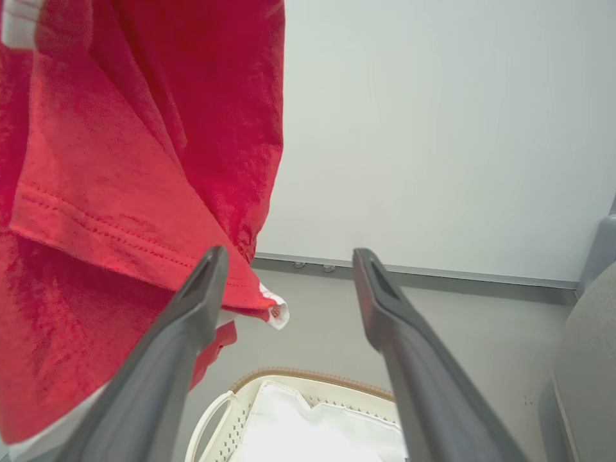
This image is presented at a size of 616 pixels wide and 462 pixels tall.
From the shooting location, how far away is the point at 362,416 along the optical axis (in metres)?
0.46

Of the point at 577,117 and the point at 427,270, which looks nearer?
the point at 577,117

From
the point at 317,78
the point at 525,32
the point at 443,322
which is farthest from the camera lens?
the point at 443,322

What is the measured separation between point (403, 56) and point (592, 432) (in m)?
0.58

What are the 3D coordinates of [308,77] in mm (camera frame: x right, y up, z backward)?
(0, 302, -620)

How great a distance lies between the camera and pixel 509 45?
51.3 cm

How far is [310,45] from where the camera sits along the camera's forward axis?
1.932ft

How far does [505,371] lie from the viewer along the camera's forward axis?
0.60 metres

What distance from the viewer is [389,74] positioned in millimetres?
581

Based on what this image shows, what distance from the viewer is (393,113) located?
24.14 inches

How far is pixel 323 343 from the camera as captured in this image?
0.70 metres

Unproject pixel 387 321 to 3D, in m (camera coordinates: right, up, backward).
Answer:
(0.020, -0.023, -0.082)

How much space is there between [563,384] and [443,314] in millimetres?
308

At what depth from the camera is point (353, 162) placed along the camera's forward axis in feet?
2.25

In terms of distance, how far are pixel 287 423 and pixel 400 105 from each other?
0.58 metres

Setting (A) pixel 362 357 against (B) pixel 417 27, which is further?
(A) pixel 362 357

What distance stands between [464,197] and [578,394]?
37.1cm

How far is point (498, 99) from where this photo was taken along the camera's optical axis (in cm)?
55.5

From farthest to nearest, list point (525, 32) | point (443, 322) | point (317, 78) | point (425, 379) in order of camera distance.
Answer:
point (443, 322) > point (317, 78) > point (525, 32) > point (425, 379)

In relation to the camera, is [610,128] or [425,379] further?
[610,128]

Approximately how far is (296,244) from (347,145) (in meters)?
0.30

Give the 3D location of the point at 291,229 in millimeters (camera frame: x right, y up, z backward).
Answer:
(-43, 4, -826)

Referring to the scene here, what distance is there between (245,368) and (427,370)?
673 millimetres
